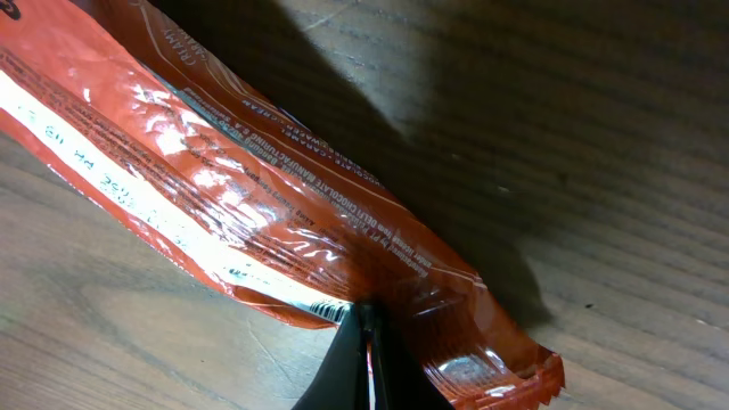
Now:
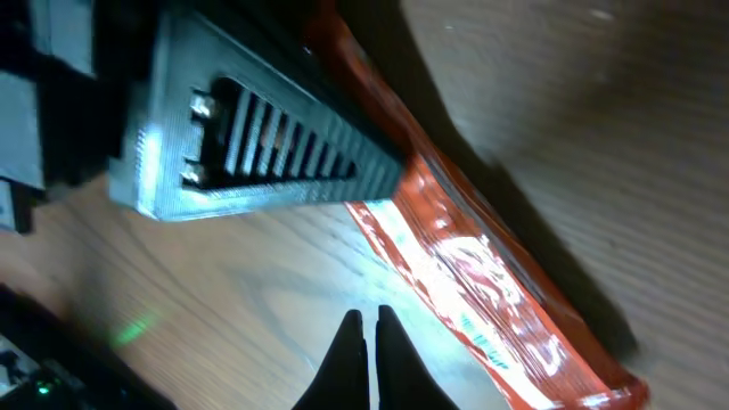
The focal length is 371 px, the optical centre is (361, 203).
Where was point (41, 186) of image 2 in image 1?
out of view
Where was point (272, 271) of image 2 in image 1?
[87, 265]
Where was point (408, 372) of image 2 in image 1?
on the gripper
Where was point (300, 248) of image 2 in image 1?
[113, 229]
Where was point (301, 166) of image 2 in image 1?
out of view
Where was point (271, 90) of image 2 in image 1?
out of view
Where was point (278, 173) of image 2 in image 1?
out of view
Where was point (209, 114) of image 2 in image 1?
out of view
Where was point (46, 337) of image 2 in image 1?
out of view
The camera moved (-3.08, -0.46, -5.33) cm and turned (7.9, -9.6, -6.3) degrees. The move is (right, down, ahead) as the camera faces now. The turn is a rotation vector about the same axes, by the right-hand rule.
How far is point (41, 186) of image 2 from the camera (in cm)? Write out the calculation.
In image 1: out of view, so can't triangulate
Depth by eye ≈ 8.5 cm
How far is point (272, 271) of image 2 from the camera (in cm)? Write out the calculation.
In image 1: (87, 265)
Lens distortion: small
Corrected for the turn = (87, 265) rotated by (-7.9, 9.6, 6.3) degrees = (160, 285)
Parallax in x = 160 - 272 = -112 px
Pixels from centre = 160 - 361 = -201 px
Depth = (focal length * move right - pixels from centre * move ahead) / parallax = (371 * (-3.08) - (-201) * (-5.33)) / (-112) = (-1142.68 - 1071.33) / (-112) = -2214.01 / (-112) = 19.8 cm
